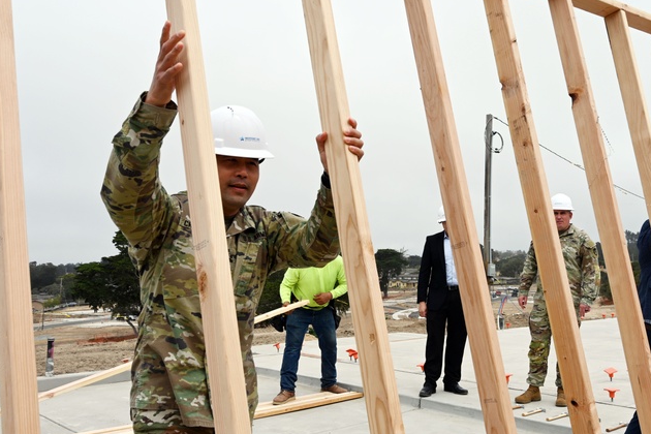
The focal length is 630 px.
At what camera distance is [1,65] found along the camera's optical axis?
1578 millimetres

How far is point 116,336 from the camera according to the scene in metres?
27.5

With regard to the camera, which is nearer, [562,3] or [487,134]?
[562,3]

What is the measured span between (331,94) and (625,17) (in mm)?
1715

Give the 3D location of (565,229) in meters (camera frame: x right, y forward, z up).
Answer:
(2.41, 6.11, -0.13)

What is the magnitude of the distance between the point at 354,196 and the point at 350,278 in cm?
24

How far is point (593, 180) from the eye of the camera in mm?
2534

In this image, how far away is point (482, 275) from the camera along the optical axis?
6.72 ft

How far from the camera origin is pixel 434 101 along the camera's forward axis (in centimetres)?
214

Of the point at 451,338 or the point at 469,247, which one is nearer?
the point at 469,247

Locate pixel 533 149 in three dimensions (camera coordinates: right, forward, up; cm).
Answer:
(78, 230, 25)

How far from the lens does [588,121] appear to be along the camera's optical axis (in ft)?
8.32

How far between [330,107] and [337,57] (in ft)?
0.50

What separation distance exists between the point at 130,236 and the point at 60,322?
46479mm

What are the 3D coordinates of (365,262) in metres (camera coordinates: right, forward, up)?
(0.12, 1.82, -0.13)

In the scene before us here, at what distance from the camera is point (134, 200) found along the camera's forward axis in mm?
2128

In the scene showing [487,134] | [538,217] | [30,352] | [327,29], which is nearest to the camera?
[30,352]

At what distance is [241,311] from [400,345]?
350 inches

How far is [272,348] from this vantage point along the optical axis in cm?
1135

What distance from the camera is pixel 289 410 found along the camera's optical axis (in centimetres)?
643

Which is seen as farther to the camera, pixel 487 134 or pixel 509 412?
pixel 487 134

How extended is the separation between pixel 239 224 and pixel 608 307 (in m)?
32.9

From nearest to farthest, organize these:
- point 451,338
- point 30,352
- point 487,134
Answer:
1. point 30,352
2. point 451,338
3. point 487,134
